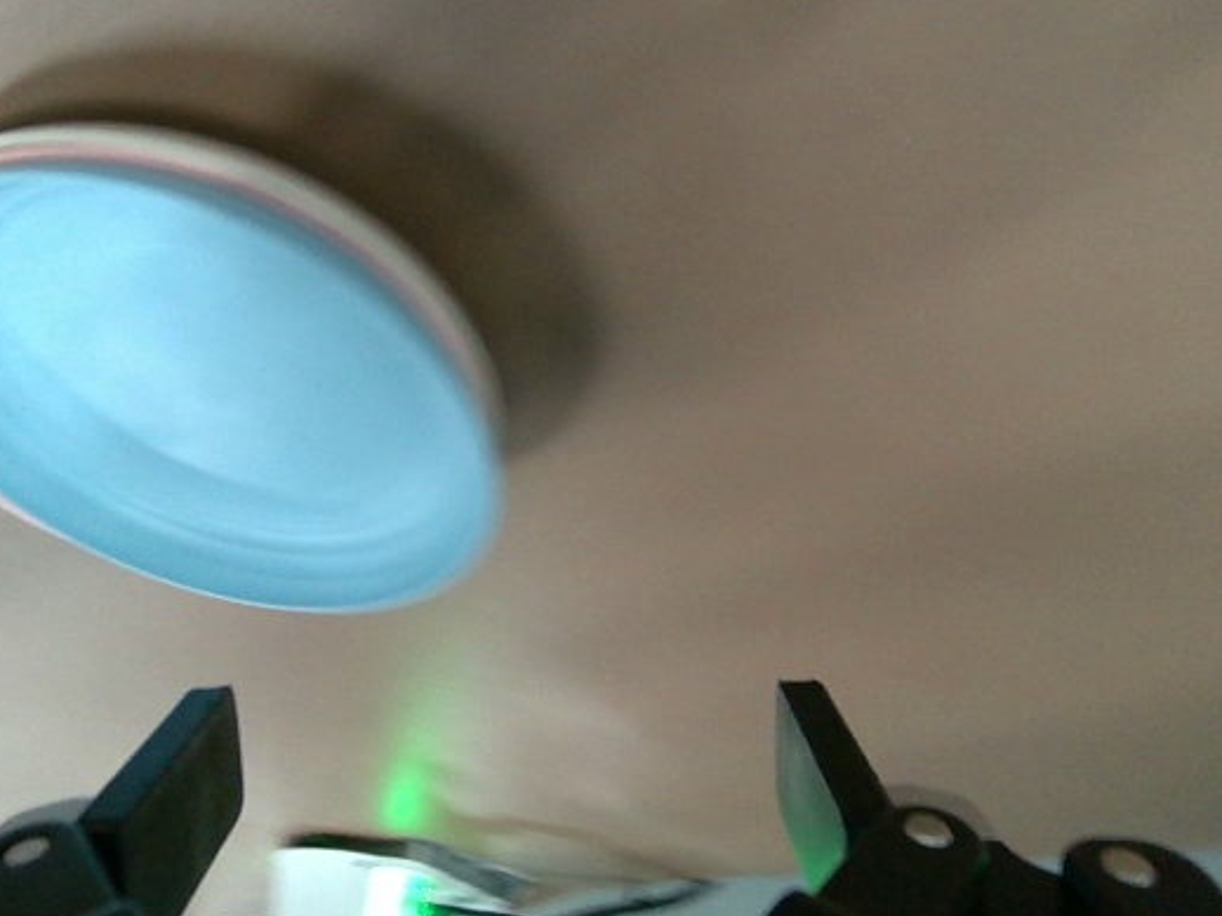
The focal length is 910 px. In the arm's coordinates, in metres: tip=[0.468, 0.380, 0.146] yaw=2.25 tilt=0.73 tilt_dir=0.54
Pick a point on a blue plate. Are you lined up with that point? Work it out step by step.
Blue plate: pixel (165, 382)
Where the gripper would land if it went straight down: (591, 204)
Offset right in the image ≈ -0.138 m
Offset up in the image ≈ -0.065 m
Image right, in the arm's axes = (cos(yaw), sin(yaw)) = (cos(2.25), sin(2.25)) = (-0.628, 0.778)
Image up, in the arm's axes = (-sin(yaw), cos(yaw)) = (-0.778, -0.628)
Move = offset right · image right + offset up · image up = -0.138 · (-0.628, 0.778) + (-0.065) · (-0.778, -0.628) = (0.137, -0.067) m
Target = tip + move = (0.468, 0.380) + (0.137, -0.067) = (0.605, 0.313) m
Length of the move = √(0.137² + (-0.067)²) = 0.153 m
Lined up (within 0.02 m)? 0.153 ≥ 0.02, so no
